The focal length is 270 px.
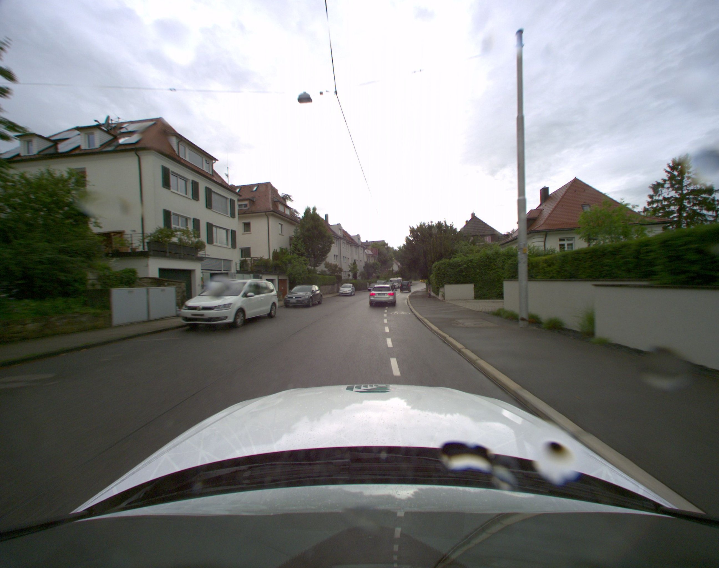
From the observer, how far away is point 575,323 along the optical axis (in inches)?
274

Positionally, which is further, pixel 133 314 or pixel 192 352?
pixel 133 314

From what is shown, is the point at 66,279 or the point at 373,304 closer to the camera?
the point at 66,279

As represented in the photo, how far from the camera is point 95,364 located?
193 inches

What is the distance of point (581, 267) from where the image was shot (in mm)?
7545

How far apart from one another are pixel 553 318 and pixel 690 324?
3.29 meters

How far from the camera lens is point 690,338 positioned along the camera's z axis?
4.31m

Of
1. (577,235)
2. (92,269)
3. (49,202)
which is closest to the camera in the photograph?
(92,269)

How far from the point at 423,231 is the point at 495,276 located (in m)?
11.8

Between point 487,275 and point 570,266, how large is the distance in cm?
1341

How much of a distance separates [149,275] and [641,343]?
18540 mm

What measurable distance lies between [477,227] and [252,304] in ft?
135

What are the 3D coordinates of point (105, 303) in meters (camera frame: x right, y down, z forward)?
(-8.54, 0.68, 8.86)

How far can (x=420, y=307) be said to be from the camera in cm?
1590

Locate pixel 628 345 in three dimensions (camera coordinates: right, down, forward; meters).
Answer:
(5.26, 1.23, 5.36)

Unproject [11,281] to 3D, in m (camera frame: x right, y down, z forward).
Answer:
(-9.88, -0.03, 7.53)

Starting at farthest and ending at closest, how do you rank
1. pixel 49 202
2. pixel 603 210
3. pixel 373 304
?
pixel 603 210, pixel 373 304, pixel 49 202

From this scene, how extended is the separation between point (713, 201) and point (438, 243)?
35.3 meters

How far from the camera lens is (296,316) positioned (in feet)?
39.7

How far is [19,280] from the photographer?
22.1 ft

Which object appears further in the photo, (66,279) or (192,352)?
(66,279)

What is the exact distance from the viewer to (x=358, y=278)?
52.2 meters

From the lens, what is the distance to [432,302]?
1894cm
